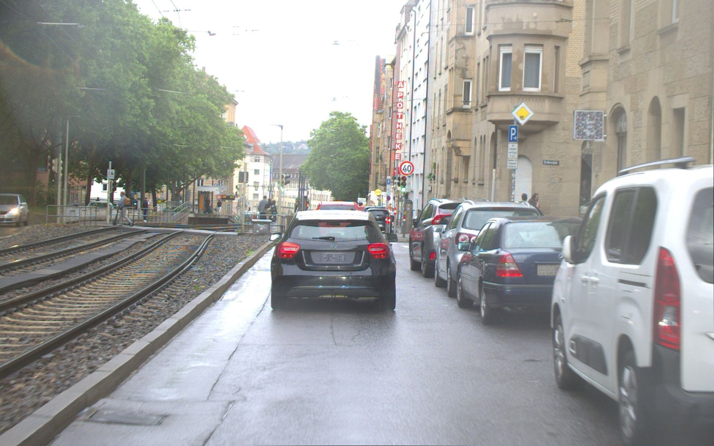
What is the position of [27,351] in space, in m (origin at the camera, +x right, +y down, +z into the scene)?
(-3.26, 1.32, 12.71)

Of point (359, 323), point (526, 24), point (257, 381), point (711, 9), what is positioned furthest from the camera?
point (526, 24)

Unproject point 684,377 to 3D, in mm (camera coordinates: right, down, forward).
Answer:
(1868, 896, 7220)

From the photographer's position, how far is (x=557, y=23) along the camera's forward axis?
153ft

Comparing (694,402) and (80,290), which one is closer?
(694,402)

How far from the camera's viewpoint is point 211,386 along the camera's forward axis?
10.6m

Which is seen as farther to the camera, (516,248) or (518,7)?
(518,7)

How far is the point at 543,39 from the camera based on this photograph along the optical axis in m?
46.9

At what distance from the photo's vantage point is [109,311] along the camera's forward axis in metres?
17.3

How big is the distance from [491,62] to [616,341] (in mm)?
50346

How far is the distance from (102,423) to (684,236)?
4.09m

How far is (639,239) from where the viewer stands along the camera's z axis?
7245 mm

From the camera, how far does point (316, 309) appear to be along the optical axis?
18.2m

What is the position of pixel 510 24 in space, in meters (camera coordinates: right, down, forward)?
(5.78, -7.17, 47.43)

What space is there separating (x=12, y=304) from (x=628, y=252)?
10563mm

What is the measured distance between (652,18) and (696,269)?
21131mm

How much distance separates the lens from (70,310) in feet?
57.7

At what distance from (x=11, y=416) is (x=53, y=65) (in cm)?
5670

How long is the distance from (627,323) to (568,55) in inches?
1605

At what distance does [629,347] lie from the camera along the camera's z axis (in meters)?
7.86

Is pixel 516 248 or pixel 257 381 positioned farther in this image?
pixel 516 248

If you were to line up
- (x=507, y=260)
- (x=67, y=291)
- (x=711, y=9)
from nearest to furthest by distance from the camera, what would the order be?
1. (x=507, y=260)
2. (x=67, y=291)
3. (x=711, y=9)

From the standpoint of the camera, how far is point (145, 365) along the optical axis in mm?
11449
